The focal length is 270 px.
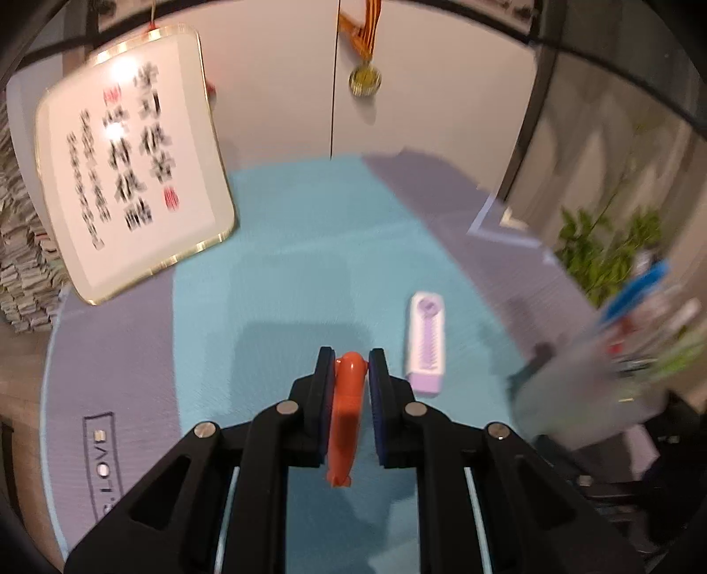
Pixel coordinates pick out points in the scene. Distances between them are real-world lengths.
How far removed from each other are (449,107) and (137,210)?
0.63 m

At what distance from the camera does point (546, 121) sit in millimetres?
536

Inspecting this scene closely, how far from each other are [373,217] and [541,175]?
28.66 inches

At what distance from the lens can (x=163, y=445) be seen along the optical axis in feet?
0.39

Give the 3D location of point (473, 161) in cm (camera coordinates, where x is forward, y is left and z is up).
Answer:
(64.0, -32.6, 35.0)

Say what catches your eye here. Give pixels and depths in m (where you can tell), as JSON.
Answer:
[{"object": "orange pen", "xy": [347, 424], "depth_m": 0.115}, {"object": "framed calligraphy board", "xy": [132, 163]}, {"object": "medal", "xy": [364, 79], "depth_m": 0.410}]

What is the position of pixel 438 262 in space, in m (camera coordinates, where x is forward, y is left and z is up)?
(0.243, -0.078, 0.024)

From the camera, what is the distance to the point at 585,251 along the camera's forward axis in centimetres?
37.1

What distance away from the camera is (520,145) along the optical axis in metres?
0.62

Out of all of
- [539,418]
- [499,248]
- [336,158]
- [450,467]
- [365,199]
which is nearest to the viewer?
[450,467]

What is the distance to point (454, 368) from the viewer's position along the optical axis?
0.18 metres

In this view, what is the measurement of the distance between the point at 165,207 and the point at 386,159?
320 mm

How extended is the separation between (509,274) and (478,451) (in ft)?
0.74

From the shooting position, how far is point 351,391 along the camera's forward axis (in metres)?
0.12

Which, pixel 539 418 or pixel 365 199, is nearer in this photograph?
pixel 539 418

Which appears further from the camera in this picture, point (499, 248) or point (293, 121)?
point (293, 121)

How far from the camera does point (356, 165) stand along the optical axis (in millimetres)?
362

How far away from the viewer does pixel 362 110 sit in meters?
0.48
